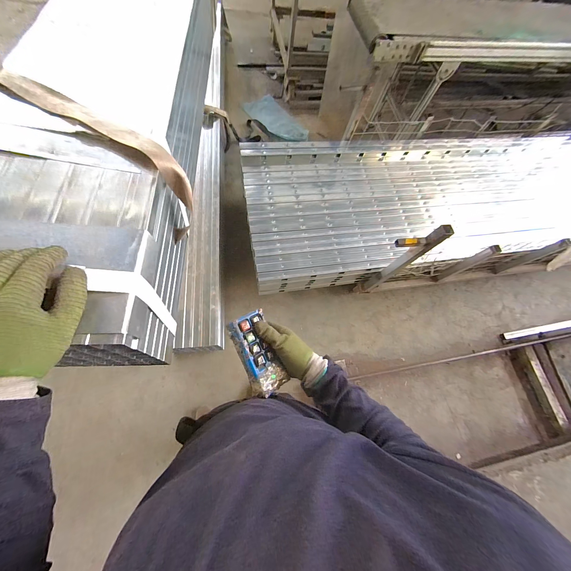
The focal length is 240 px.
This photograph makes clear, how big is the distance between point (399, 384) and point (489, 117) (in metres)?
1.701

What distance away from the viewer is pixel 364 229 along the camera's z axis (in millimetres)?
1284

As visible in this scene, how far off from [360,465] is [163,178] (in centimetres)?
51.4

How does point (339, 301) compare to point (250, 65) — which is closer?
point (339, 301)

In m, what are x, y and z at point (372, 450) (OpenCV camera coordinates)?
(0.087, 0.166, 0.244)

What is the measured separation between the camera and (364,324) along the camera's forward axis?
162.2 cm

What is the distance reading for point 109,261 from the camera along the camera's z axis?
338 millimetres

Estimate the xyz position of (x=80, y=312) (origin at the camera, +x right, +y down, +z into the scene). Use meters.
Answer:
(-0.248, 0.033, 0.294)

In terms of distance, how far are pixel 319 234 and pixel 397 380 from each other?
3.439 feet

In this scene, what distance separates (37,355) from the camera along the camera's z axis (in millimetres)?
257

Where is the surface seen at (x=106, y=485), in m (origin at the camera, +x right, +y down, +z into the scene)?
(-0.867, 0.970, 1.181)

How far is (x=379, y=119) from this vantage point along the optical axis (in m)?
1.882

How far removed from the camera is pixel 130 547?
193mm

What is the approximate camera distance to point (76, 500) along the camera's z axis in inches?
45.08

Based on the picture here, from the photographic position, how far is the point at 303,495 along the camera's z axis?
193 mm

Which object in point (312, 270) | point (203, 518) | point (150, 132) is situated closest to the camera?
point (203, 518)

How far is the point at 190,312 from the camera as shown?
120.3cm

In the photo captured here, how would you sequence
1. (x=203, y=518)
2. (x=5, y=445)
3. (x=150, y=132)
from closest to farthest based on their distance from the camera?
1. (x=203, y=518)
2. (x=5, y=445)
3. (x=150, y=132)

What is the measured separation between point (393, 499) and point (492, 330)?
215.8 centimetres

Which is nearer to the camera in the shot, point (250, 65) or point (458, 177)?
point (458, 177)

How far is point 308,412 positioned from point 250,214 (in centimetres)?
102.9

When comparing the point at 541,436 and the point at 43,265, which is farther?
the point at 541,436

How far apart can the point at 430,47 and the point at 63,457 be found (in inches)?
103.51
